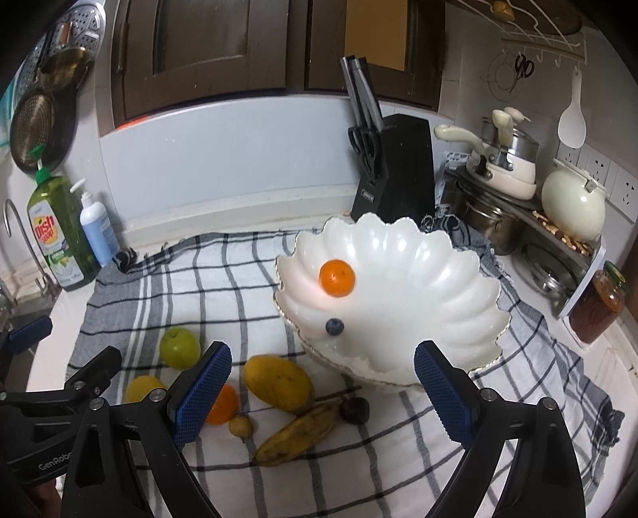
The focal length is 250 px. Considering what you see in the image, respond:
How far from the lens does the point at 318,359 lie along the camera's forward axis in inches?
7.48

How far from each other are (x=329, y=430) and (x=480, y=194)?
49.3 cm

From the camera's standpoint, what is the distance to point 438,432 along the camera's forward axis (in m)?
0.191

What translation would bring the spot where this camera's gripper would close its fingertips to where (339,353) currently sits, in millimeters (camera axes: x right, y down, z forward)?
(18, 49, 127)

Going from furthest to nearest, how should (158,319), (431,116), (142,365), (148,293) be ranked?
(431,116) > (148,293) > (158,319) > (142,365)

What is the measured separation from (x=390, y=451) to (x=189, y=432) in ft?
0.645

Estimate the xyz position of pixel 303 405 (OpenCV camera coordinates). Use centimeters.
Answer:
(-1.7, 11.5, 19.3)

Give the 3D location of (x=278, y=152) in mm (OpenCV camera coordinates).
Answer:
(-83, -230, 420)

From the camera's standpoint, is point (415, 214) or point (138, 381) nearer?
point (138, 381)

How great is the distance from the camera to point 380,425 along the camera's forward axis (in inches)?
8.00

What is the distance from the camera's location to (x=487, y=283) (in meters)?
0.280

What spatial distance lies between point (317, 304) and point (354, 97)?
0.343 meters

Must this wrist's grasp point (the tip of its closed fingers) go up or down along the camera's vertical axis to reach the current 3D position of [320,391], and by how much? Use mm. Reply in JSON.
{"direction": "down", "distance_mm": 83}

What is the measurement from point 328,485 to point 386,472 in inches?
2.14

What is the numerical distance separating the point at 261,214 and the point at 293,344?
29.6cm

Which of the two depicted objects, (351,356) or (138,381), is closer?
(138,381)

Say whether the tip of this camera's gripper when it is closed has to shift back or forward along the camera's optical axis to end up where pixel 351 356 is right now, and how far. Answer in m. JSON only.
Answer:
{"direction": "forward", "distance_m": 0.126}

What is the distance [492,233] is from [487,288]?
21.4cm

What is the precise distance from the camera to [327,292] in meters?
0.316

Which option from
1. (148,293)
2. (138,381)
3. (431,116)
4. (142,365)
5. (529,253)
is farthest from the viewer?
(431,116)

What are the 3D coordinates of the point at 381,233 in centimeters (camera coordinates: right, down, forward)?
(9.3, -6.4, 37.8)

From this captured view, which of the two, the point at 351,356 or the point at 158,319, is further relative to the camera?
the point at 158,319

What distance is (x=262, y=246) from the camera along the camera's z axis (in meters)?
0.418

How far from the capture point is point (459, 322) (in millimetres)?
286

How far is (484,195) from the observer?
40.3 cm

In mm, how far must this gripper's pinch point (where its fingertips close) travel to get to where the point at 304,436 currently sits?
112

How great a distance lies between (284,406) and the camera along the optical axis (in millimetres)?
193
